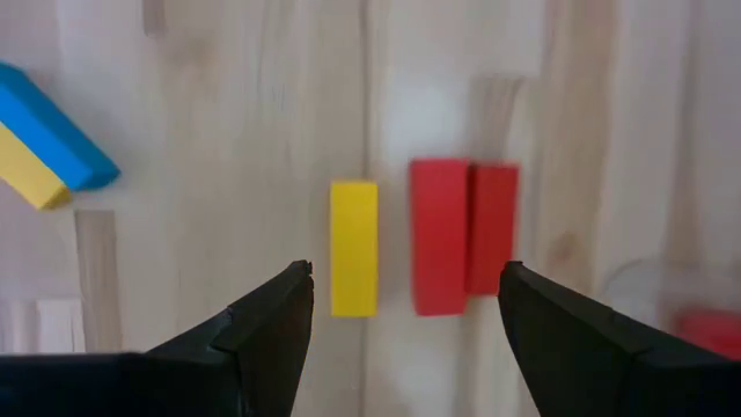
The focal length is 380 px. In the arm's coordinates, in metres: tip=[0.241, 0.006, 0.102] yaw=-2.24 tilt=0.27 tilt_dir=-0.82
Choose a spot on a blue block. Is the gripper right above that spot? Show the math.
Blue block: pixel (60, 145)
Spot straight below the gripper: (383, 229)
Error right in the picture ≈ -0.162 m
Error up in the picture ≈ 0.047 m
Picture right, in the arm's axes = (cos(yaw), sin(yaw)) = (cos(-2.24), sin(-2.24)) = (-0.620, -0.784)
Picture up, in the arm's axes = (-sin(yaw), cos(yaw)) = (0.784, -0.620)
Move = error right · picture right + error up · picture up = -0.162 · (-0.620, -0.784) + 0.047 · (0.784, -0.620) = (0.137, 0.098) m
Goal = tip + move = (0.241, 0.006) + (0.137, 0.098) = (0.378, 0.104) m
Length of the move = √(0.137² + 0.098²) = 0.168 m
Lined up (within 0.02 m)? 0.168 ≥ 0.02, so no
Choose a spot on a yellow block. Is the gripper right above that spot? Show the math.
Yellow block: pixel (353, 196)
Spot straight below the gripper: (383, 229)
Error right in the picture ≈ -0.018 m
Error up in the picture ≈ 0.021 m
Picture right, in the arm's axes = (cos(yaw), sin(yaw)) = (cos(-2.24), sin(-2.24)) = (-0.620, -0.784)
Picture up, in the arm's axes = (-sin(yaw), cos(yaw)) = (0.784, -0.620)
Move = error right · picture right + error up · picture up = -0.018 · (-0.620, -0.784) + 0.021 · (0.784, -0.620) = (0.028, 0.001) m
Goal = tip + move = (0.241, 0.006) + (0.028, 0.001) = (0.269, 0.007) m
Length of the move = √(0.028² + 0.001²) = 0.028 m
Lined up (within 0.02 m)? 0.028 ≥ 0.02, so no
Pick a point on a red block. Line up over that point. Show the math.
Red block: pixel (438, 178)
Spot straight below the gripper: (383, 229)
Error right in the picture ≈ 0.029 m
Error up in the picture ≈ 0.029 m
Picture right, in the arm's axes = (cos(yaw), sin(yaw)) = (cos(-2.24), sin(-2.24)) = (-0.620, -0.784)
Picture up, in the arm's axes = (-sin(yaw), cos(yaw)) = (0.784, -0.620)
Move = error right · picture right + error up · picture up = 0.029 · (-0.620, -0.784) + 0.029 · (0.784, -0.620) = (0.005, -0.041) m
Goal = tip + move = (0.241, 0.006) + (0.005, -0.041) = (0.246, -0.035) m
Length of the move = √(0.005² + (-0.041)²) = 0.041 m
Lined up already (within 0.02 m)? 0.041 ≥ 0.02, so no
